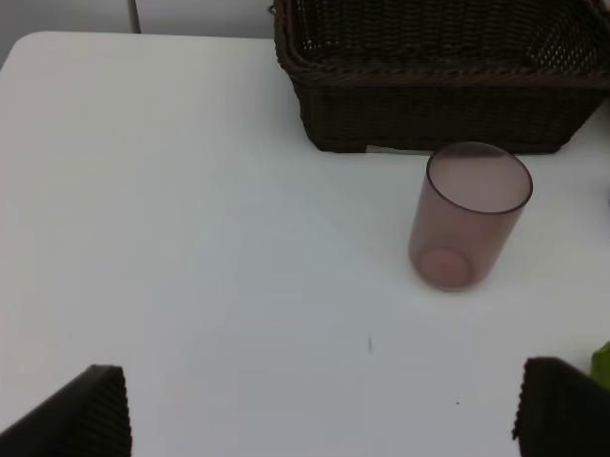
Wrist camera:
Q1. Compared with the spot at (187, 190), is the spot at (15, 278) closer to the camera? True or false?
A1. true

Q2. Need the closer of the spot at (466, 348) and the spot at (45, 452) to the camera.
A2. the spot at (45, 452)

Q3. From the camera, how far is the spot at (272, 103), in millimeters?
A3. 582 millimeters

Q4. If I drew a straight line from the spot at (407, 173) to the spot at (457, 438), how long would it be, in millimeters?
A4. 238 millimeters

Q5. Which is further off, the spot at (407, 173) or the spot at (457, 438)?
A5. the spot at (407, 173)

